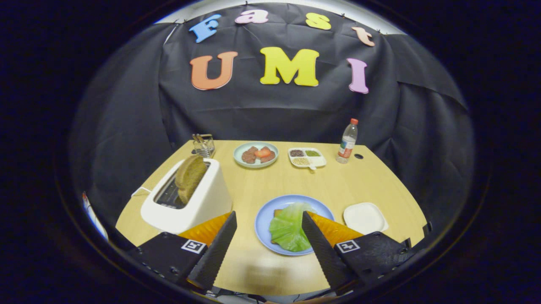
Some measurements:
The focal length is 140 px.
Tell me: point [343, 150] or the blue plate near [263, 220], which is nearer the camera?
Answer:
the blue plate near [263, 220]
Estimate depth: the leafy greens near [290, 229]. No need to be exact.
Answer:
263 mm
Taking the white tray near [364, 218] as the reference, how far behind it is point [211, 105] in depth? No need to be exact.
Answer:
433 mm
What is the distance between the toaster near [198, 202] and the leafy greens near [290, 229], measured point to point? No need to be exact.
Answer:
209 mm
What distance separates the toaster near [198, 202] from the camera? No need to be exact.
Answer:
168 mm
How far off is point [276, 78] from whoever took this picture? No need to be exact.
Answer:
686 mm
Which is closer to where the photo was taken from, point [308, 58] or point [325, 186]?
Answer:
point [325, 186]
